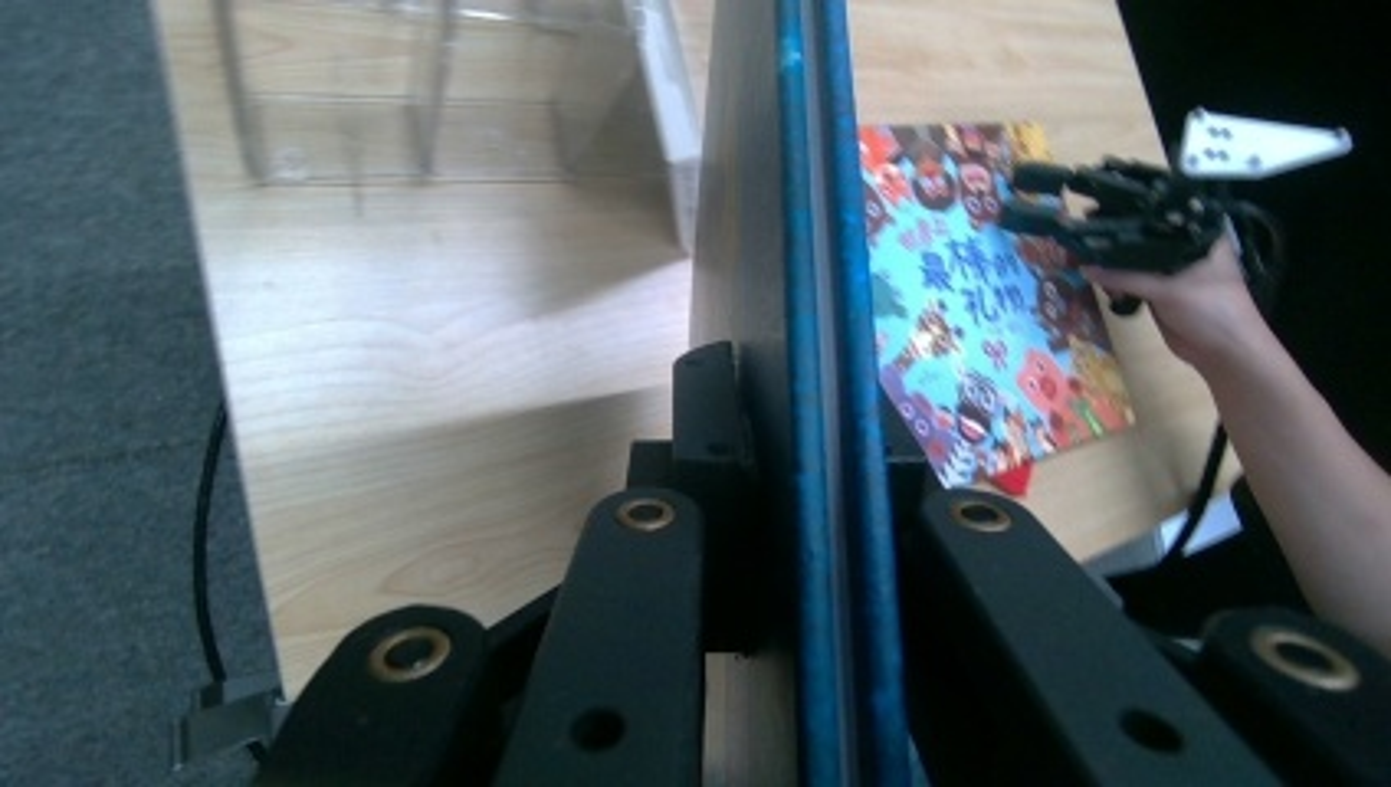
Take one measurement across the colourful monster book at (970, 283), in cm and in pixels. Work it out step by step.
True size: about 25.5 cm
Opposite edges: (920, 126), (1027, 460)
Apparent size = sqrt((1027 - 920)^2 + (460 - 126)^2) = 351 px
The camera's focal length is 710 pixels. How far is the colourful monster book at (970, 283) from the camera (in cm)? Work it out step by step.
Depth = focal length * true size / apparent size = 710 * 25.5 / 351 = 51.6 cm
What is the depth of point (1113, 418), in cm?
55.4
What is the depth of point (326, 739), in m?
0.050
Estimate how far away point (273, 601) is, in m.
0.315
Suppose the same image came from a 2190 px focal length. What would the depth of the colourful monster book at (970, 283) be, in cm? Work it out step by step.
Depth = focal length * true size / apparent size = 2190 * 25.5 / 351 = 159.1 cm
